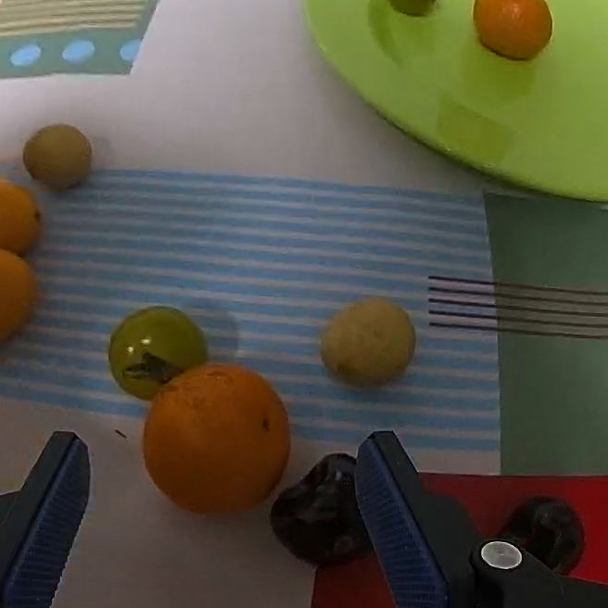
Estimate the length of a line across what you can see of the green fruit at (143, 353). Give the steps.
True size ≈ 2.8 cm
Edge pixels: (113, 374), (193, 320)
Size in the image = √((193 - 113)² + (374 - 320)²) = 97 px
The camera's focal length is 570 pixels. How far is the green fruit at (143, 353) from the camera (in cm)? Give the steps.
Distance = focal length · true size / size in the image = 570 · 2.8 / 97 = 16.5 cm
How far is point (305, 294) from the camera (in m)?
0.190
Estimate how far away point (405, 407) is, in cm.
16.8
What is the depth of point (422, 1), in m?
0.241
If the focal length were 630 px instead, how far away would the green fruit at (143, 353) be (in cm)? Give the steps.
Distance = focal length · true size / size in the image = 630 · 2.8 / 97 = 18.2 cm
